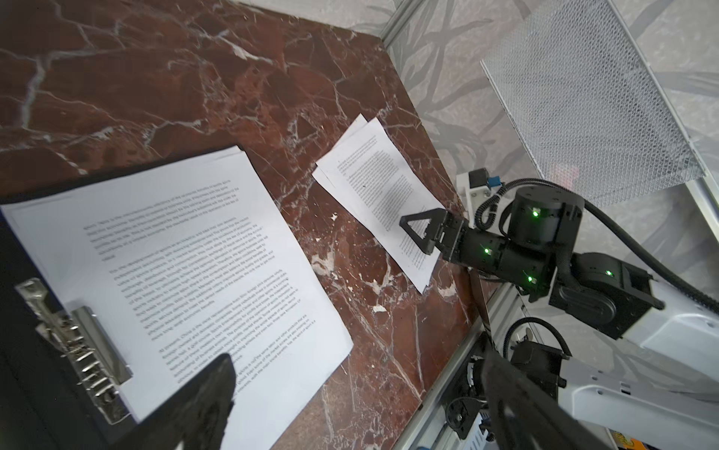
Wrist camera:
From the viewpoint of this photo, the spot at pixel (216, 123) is 34.9 cm away.
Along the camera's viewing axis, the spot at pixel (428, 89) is 70.6 cm out.
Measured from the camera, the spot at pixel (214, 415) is 8.3 cm away.
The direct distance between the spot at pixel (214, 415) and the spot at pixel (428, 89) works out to 78.6 cm.
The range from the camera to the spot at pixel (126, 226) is 25.6 cm.
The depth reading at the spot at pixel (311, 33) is 53.1 cm.
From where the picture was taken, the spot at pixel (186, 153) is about 31.4 cm away.
